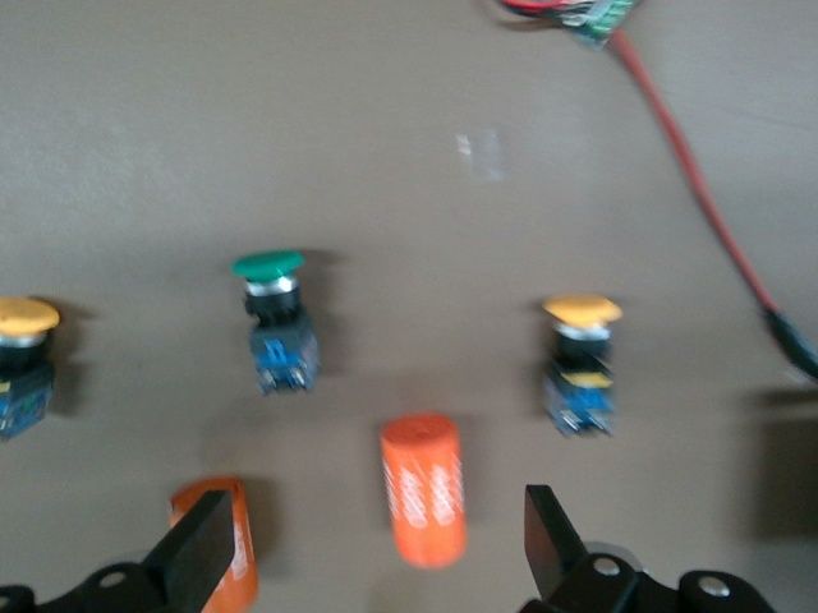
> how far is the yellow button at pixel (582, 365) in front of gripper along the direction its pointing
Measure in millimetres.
about 123 millimeters
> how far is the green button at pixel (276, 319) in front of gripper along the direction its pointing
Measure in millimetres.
about 119 millimeters
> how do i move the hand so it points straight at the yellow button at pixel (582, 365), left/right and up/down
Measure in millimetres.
108 millimeters right; 21 millimeters up
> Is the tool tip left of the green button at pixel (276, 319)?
no
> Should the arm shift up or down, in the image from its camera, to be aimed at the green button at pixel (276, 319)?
up
